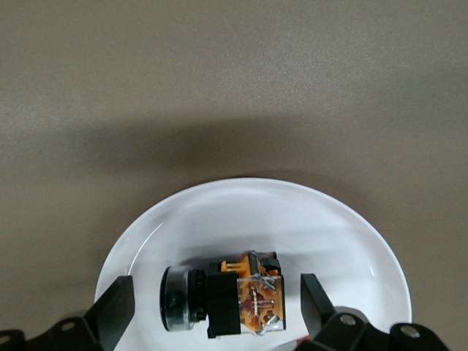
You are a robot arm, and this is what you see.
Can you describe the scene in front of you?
A round plate sits on a plain surface, with a switch-like electrical part lying on it. The dark jaws of my gripper reach in from the bottom on either side of the part. The rest of the surface is empty apart from some soft shadows.
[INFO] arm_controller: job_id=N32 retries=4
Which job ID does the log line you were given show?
The log line shows job ID N32.
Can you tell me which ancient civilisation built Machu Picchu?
The Inca
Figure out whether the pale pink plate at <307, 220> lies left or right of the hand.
right
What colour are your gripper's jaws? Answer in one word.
Black
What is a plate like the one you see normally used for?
It is normally used for serving food.
